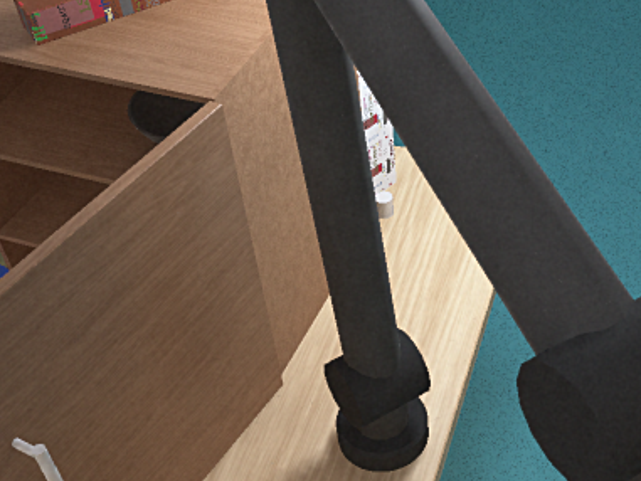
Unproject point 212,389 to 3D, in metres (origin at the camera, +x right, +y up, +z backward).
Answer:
(-0.115, -0.161, -1.117)

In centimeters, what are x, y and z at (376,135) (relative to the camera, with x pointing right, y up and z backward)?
(7.8, 14.5, -143.0)

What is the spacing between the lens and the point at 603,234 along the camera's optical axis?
91.98 inches

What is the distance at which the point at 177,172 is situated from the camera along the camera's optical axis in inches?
37.46

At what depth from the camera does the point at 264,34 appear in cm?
105.7

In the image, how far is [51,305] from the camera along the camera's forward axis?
867mm

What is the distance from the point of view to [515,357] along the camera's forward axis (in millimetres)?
2094

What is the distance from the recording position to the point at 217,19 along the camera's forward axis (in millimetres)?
1087

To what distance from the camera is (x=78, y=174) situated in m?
1.147

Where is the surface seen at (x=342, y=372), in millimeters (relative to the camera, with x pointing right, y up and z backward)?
(23, -138, -1066)

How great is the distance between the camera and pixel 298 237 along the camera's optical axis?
1226mm

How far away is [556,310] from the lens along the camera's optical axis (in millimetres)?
532
